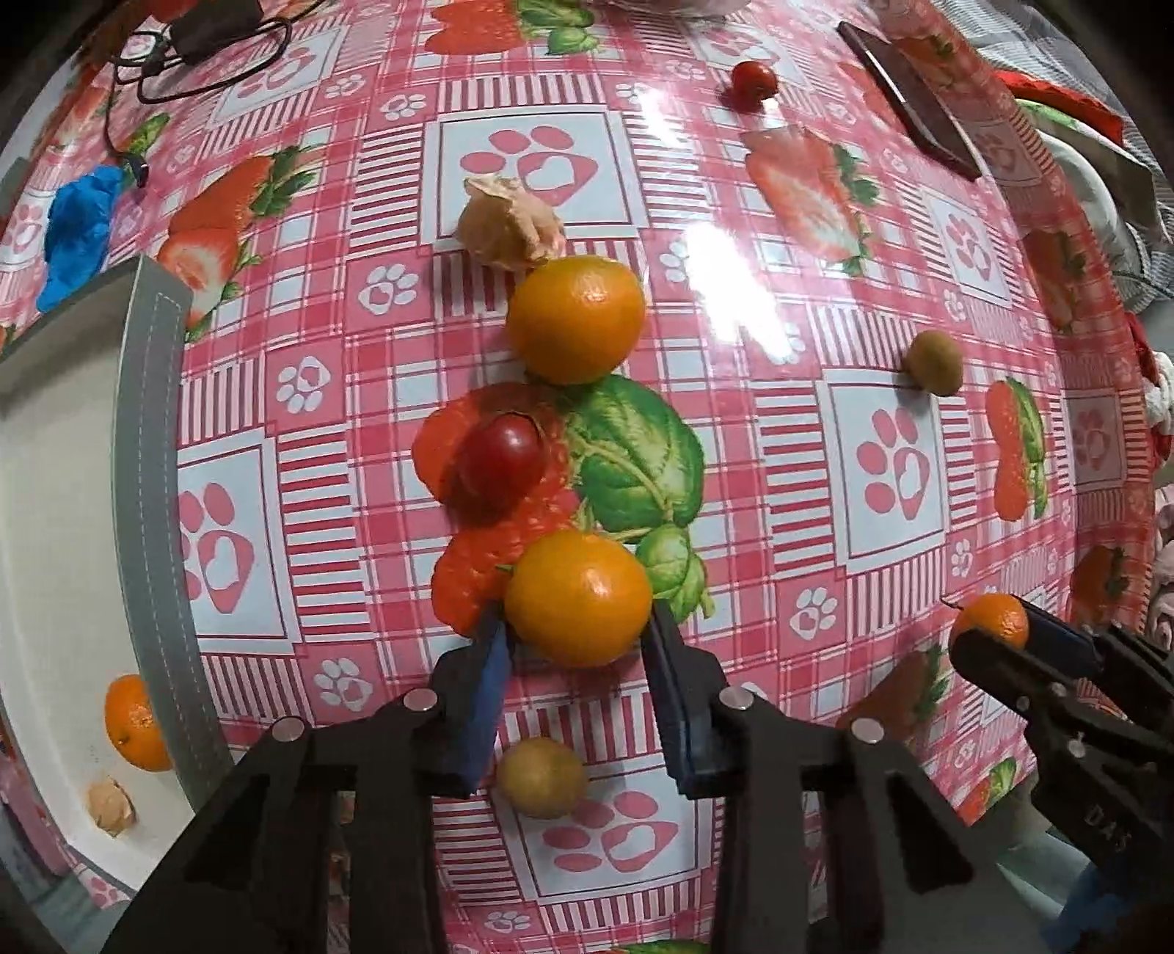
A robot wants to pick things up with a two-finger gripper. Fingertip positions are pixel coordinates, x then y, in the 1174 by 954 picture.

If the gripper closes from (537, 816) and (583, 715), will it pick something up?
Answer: Yes

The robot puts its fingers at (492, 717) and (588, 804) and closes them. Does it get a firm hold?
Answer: Yes

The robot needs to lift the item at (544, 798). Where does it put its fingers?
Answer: [[462, 767], [620, 757]]

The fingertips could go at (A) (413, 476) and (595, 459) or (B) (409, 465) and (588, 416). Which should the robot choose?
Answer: A

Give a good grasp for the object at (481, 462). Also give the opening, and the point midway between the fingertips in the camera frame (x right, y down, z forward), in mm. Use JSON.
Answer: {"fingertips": [[437, 478], [569, 443]], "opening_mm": 38, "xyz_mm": [-20, -11, 121]}

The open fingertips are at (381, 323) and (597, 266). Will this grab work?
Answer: No

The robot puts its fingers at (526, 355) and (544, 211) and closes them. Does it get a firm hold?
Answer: No

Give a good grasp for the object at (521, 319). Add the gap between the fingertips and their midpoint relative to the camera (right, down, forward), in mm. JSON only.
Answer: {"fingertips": [[475, 308], [666, 360]], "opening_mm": 57, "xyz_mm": [-1, -47, 120]}

